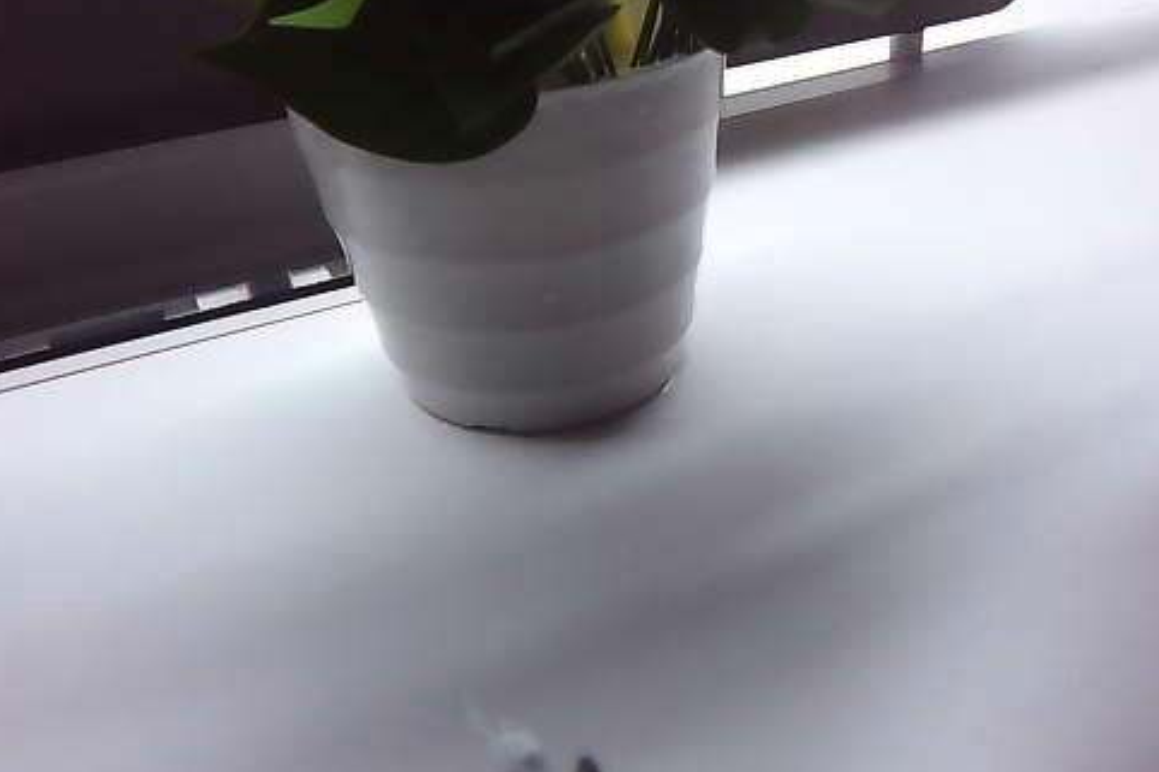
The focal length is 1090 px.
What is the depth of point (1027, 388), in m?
0.401
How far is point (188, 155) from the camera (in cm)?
52.5
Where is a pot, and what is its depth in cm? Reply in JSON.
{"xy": [525, 270], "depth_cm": 34.6}
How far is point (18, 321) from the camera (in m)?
0.509
